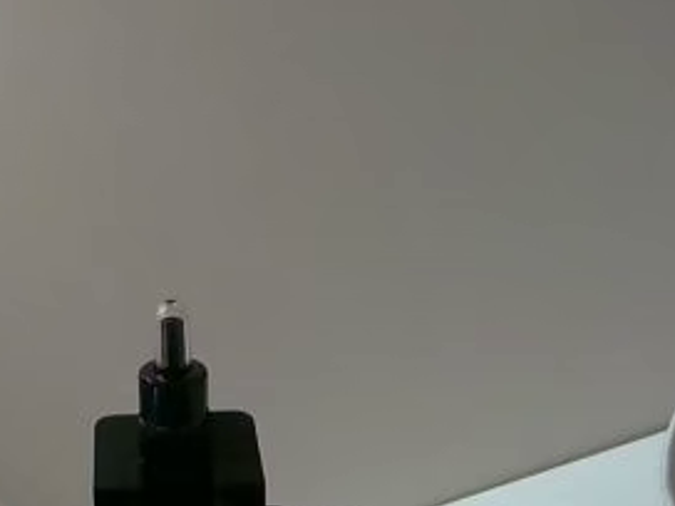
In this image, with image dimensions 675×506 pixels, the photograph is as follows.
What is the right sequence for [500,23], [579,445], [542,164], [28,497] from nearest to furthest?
[500,23], [542,164], [579,445], [28,497]

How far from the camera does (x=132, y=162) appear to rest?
0.51 metres

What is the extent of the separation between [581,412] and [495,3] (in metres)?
0.24

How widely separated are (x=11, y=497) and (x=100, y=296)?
33.4 centimetres

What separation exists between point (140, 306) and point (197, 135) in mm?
157

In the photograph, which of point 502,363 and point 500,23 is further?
point 502,363

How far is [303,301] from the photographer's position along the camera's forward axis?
541 mm

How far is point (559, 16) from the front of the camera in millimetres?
376

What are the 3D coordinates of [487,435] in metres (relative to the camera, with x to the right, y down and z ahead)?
(0.079, 0.098, 0.571)

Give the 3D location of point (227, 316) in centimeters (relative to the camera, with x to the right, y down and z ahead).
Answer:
(-6.5, 3.6, 57.2)

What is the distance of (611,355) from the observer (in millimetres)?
497

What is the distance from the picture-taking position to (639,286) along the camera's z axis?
1.510ft

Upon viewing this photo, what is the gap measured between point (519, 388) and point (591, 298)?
80 millimetres

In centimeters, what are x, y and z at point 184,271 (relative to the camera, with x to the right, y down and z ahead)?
(-8.7, 1.1, 55.6)

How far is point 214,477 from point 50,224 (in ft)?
1.42

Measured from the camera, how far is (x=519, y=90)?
405 mm

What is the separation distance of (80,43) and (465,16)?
187 mm

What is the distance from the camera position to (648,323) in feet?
1.55

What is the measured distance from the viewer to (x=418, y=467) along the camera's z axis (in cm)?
61.5

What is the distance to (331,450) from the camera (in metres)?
0.64

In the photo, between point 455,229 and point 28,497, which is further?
point 28,497

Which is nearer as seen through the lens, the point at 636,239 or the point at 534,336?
the point at 636,239

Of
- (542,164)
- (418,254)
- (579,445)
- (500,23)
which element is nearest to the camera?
(500,23)
